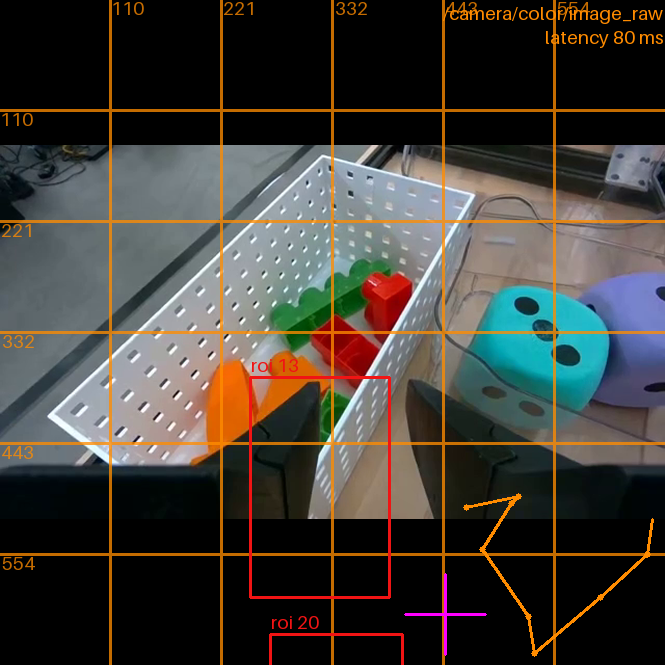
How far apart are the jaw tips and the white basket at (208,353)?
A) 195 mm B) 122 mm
A
